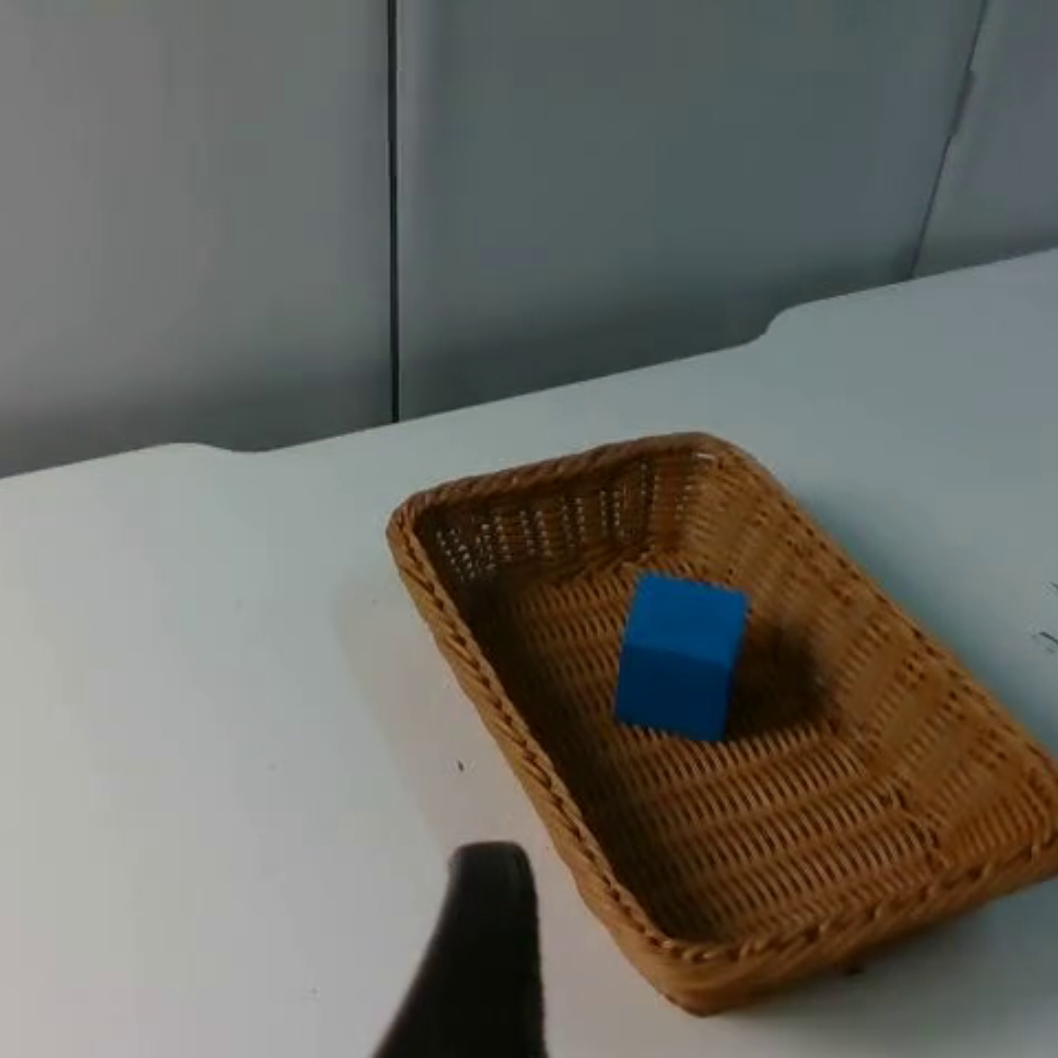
Q: If a gripper is opened to exactly fit the basket at (871, 803) and then used on the blue cube at (684, 629), would the opening be too wide or too narrow?
A: Too wide
Q: Someone mistakenly called the smaller of these two the bigger one. Which did they call bigger, the basket at (871, 803) or the blue cube at (684, 629)?
A: The blue cube
